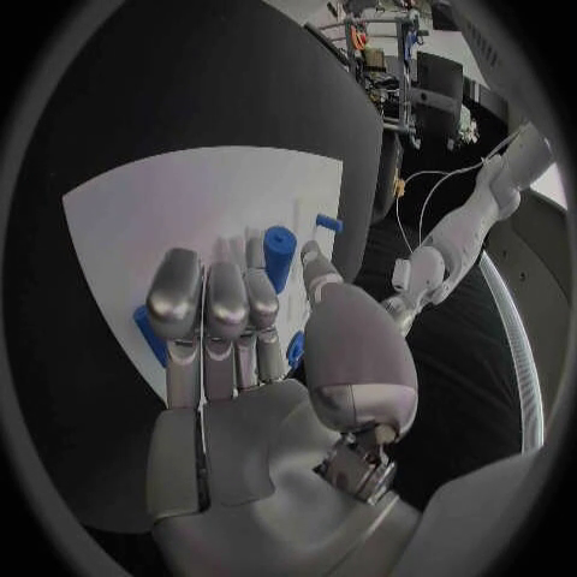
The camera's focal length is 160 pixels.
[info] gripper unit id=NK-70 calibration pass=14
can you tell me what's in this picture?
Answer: a fisheye view from a robot's wrist shows a silver-grey robotic hand over a white sheet with several blue objects on it, with another robot arm and some equipment in the background.
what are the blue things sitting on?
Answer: they're on a white sheet or panel laid on a dark surface.
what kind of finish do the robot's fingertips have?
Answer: shiny, metallic silver
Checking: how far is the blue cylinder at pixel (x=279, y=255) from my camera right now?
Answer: Its depth is about 152 millimetres.
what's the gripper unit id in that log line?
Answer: NK-70
